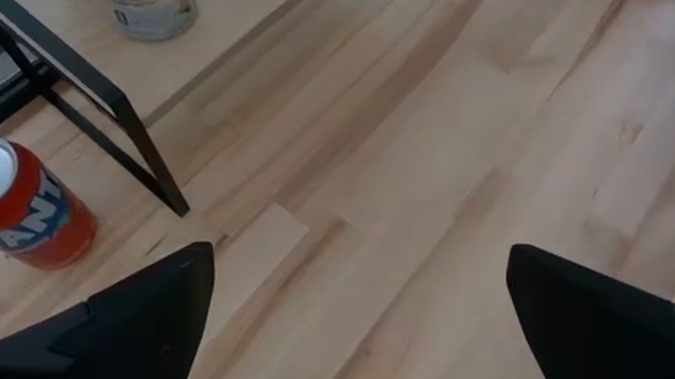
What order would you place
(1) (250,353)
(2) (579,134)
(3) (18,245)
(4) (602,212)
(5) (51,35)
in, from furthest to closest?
(2) (579,134)
(4) (602,212)
(1) (250,353)
(3) (18,245)
(5) (51,35)

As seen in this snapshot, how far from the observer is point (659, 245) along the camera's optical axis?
1.426ft

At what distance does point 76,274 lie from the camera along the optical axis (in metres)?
0.383

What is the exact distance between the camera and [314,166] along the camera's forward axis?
441mm

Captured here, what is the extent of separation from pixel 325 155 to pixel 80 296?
24.1cm

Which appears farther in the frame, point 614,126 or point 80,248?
point 614,126

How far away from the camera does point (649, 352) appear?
68 millimetres

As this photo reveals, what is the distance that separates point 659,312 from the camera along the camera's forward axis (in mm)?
73

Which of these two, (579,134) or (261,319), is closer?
(261,319)

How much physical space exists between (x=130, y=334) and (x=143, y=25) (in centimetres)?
27.1

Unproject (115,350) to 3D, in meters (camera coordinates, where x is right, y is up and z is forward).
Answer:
(-0.031, -0.022, 0.064)

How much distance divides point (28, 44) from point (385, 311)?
0.320m

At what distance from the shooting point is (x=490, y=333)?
0.391 m

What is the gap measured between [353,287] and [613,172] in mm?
280

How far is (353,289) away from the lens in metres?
0.397

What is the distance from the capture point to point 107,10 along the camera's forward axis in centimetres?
31.5

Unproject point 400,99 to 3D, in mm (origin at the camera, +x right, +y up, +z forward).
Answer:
(63, 91, 479)
